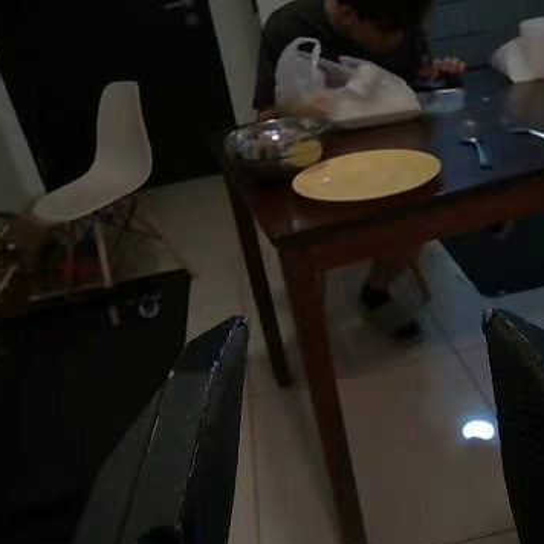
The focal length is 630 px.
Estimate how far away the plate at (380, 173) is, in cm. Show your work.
True span ~ 20.6 cm
Endpoints: (293, 184), (440, 166)
Span in the image = sqrt((440 - 293)**2 + (184 - 166)**2) = 148 px
Distance from the camera = focal length * true span / span in the image = 630 * 20.6 / 148 = 87.7 cm
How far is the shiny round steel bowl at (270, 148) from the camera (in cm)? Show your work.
True span ~ 15.1 cm
Endpoints: (225, 148), (321, 148)
Span in the image = 321 - 225 = 96 px
Distance from the camera = focal length * true span / span in the image = 630 * 15.1 / 96 = 99.1 cm
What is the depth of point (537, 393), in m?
0.088
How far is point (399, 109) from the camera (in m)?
1.130
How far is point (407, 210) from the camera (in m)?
0.787
